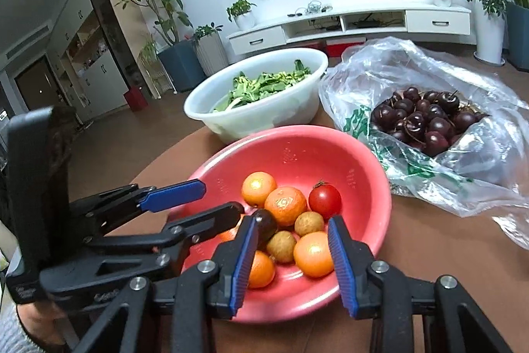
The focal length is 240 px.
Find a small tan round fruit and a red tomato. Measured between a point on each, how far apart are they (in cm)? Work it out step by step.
Small tan round fruit: at (309, 222), depth ≈ 19.6 cm
Red tomato: at (324, 200), depth ≈ 21.1 cm
Difference across the image ≈ 2.2 cm
Depth difference = 21.1 − 19.6 = 1.5 cm
Distance = √(difference across the image² + depth difference²) = √(2.2² + 1.5²) = 2.7 cm
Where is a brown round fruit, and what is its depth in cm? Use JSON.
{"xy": [281, 247], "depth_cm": 18.7}
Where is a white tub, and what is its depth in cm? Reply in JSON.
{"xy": [294, 106], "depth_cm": 30.0}
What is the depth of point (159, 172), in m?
0.38
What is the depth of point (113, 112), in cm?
316.9
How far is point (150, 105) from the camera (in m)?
2.60
